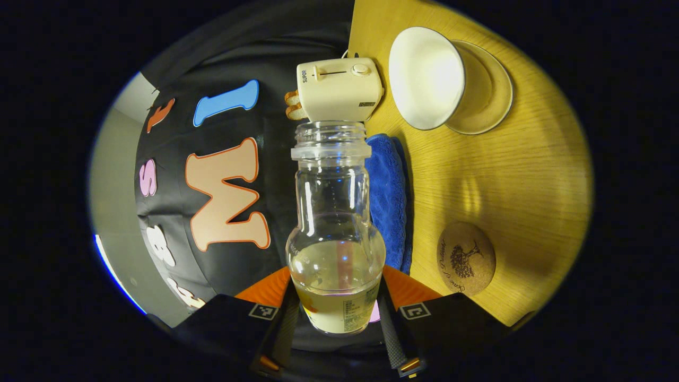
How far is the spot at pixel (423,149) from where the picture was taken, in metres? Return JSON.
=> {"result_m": 0.218}
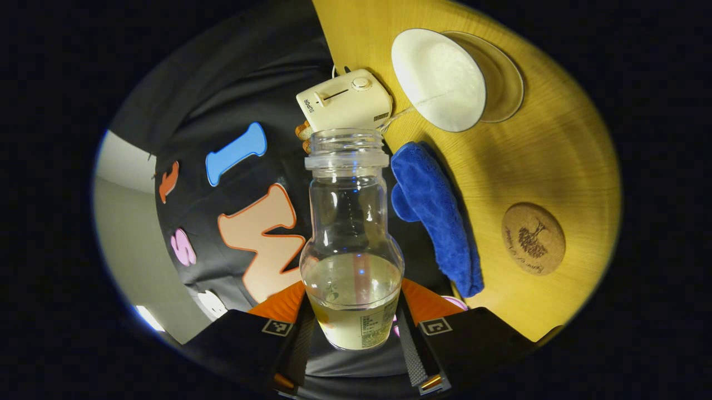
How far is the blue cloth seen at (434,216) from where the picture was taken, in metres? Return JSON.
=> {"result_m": 0.352}
